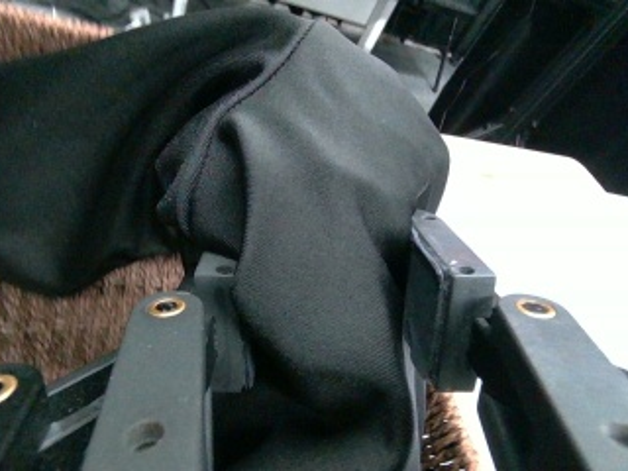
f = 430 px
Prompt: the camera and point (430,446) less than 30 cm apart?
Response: Yes

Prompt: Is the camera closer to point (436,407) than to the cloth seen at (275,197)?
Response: No

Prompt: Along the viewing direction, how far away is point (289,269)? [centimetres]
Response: That's 8.7 cm.

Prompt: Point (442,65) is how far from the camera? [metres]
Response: Looks like 2.292 m.

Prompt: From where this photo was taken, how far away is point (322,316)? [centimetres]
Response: It's roughly 8.6 cm from the lens.

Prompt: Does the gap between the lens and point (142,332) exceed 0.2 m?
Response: No

